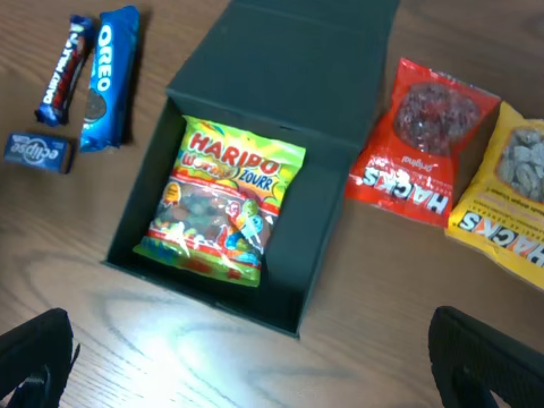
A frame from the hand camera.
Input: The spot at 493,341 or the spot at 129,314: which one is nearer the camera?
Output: Of the spot at 493,341 and the spot at 129,314, the lower depth value goes to the spot at 493,341.
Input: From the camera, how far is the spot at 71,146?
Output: The estimated depth of the spot at 71,146 from the camera is 442 millimeters.
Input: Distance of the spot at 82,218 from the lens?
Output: In this image, the depth of the spot at 82,218 is roughly 429 millimeters.
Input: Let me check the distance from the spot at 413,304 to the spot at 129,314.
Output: The spot at 413,304 and the spot at 129,314 are 313 millimeters apart.
